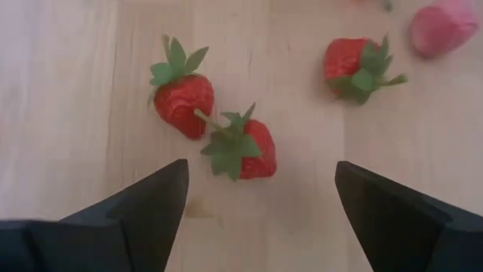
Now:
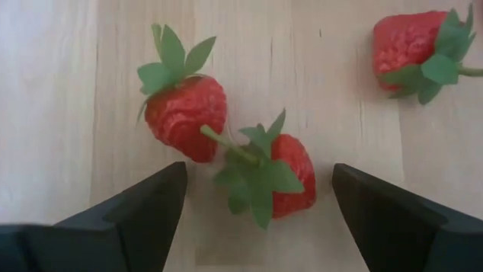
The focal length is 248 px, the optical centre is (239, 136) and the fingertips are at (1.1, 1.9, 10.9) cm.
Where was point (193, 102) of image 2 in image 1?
[190, 92]
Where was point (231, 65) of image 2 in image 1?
[219, 68]
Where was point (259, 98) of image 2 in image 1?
[239, 95]
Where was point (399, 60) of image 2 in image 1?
[338, 72]
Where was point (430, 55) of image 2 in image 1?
[357, 69]
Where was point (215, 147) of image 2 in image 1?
[204, 127]
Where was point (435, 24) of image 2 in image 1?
[360, 48]
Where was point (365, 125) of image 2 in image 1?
[318, 118]
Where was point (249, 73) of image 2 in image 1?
[232, 75]
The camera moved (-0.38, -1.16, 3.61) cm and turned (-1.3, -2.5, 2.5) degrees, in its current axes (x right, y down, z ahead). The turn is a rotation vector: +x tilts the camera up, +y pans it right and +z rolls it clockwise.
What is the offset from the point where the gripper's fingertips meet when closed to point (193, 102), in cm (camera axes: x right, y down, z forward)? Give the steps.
In image 1: (190, 92)
Lens distortion: small
Without the rotation = (190, 92) rotated by (1.3, 2.5, -2.5) degrees = (199, 88)
Disparity in y = 88 - 102 = -14 px
Pixels from centre = 88 - 136 = -48 px
Depth = (focal length * move down - pixels from centre * move ahead) / disparity = (248 * (-1.16) - (-48) * 3.61) / (-14) = (-287.68 - (-173.28)) / (-14) = -114.4 / (-14) = 8.2 cm
Right of the camera = (x - centre x) * depth / focal length = (193 - 239) * 8.2 / 248 = -1.5 cm
Down from the camera = (y - centre y) * depth / focal length = (102 - 136) * 8.2 / 248 = -1.1 cm
From the fingertips = (right, down, depth) - fingertips = (-1.5, -1.1, 8.2) - (1.1, 1.9, 10.9) = (-2.6, -3.0, -2.7) cm
Between the fingers? no
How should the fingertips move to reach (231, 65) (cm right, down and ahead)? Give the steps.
In image 1: (219, 68)
Lens distortion: small
Without the rotation = (219, 68) rotated by (1.3, 2.5, -2.5) degrees = (227, 63)
Disparity in x = 227 - 231 = -4 px, too small to triangulate
Depth by eye: about 11.7 cm
Right of the camera = (x - centre x) * depth / focal length = (231 - 239) * 11.7 / 248 = -0.4 cm
Down from the camera = (y - centre y) * depth / focal length = (65 - 136) * 11.7 / 248 = -3.3 cm
From the fingertips = (right, down, depth) - fingertips = (-0.4, -3.3, 11.7) - (1.1, 1.9, 10.9) = (-1.5, -5.2, 0.8) cm
Between the fingers? no
